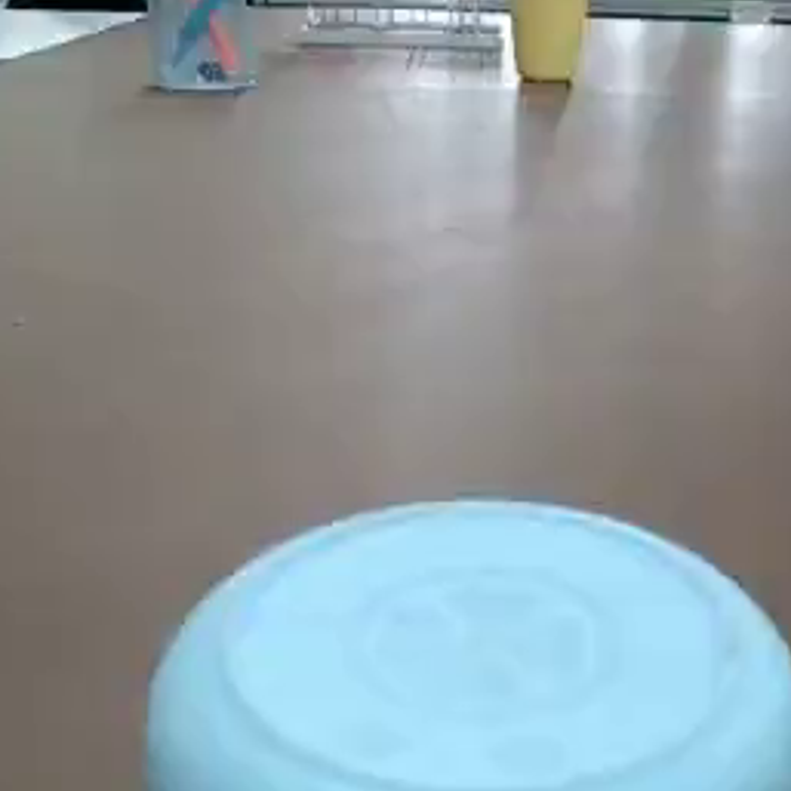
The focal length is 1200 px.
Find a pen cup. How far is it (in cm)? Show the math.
Location: (201, 44)
Edge pixels: (151, 29), (246, 21)
Size in pixels = √((246 − 151)² + (29 − 21)²) = 95 px
Physical size ≈ 7.7 cm
Depth = focal length × physical size ÷ size in pixels = 1200 × 7.7 ÷ 95 = 97.3 cm
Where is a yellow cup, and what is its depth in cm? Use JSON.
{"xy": [549, 13], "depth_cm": 108.3}
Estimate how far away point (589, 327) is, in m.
0.45
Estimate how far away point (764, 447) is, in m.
0.35
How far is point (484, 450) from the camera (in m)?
0.34
